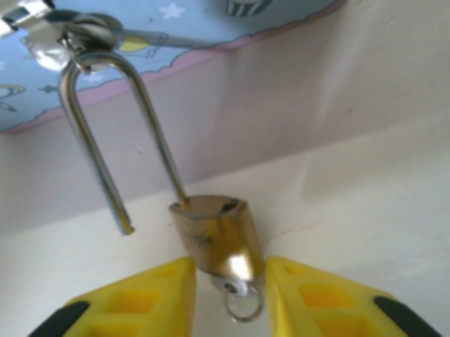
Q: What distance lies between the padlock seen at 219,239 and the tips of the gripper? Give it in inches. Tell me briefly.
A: Looks like 0.5 in.
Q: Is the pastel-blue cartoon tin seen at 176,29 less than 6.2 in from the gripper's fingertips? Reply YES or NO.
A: YES
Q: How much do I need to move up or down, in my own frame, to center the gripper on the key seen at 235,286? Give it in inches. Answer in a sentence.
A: That's 0.4 in down, gripper frame.
